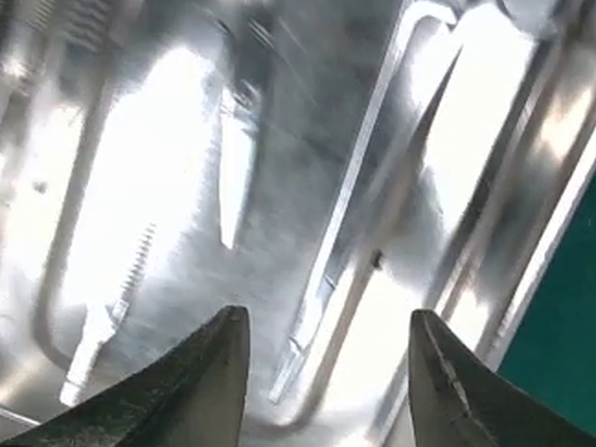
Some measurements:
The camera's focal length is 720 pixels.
Which is nearer to us in this shot, point (46, 365) or point (527, 74)? Reply in plain English.
Comparing point (46, 365) and point (527, 74), the smaller distance from the camera belongs to point (527, 74).
For this image, is point (70, 298) less than 4 inches away from the camera? Answer yes or no.
No
Using depth, how far is point (442, 216) from point (46, 365)? Reply in plain English.
The distance from point (442, 216) to point (46, 365) is 5.3 inches.
Depth to point (357, 313), please. Reply in plain English.
In camera coordinates, point (357, 313) has a depth of 8.7 inches.
distance camera point (192, 181)
Reply in plain English.
Measured from the camera, point (192, 181) is 8.4 inches away.
How far back from the lens is point (442, 216)? Reply in plain English.
Point (442, 216) has a depth from the camera of 8.2 inches.
